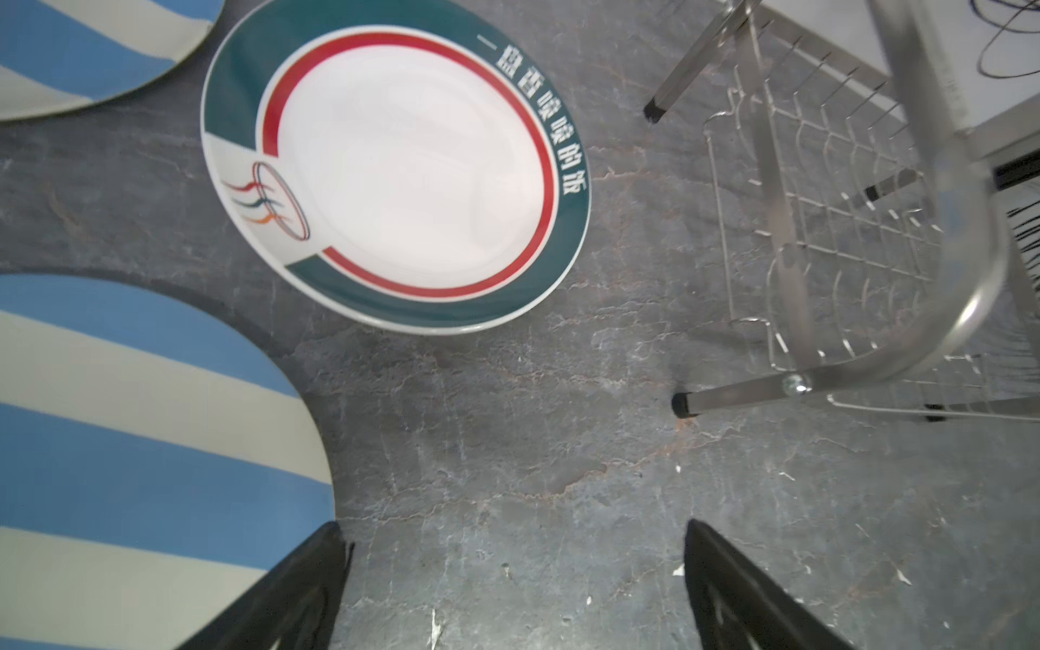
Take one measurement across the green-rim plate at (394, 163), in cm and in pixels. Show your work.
Physical span: about 19.7 cm
Opposite edges: (207, 167), (586, 167)
Span in the image = 586 - 207 = 379 px
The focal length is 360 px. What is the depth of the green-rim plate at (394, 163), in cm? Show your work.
Distance = focal length * physical span / span in the image = 360 * 19.7 / 379 = 18.7 cm
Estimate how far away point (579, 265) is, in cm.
24.5
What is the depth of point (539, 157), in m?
0.239
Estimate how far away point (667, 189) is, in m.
0.293
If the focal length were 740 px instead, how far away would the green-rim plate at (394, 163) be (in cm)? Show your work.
Distance = focal length * physical span / span in the image = 740 * 19.7 / 379 = 38.5 cm
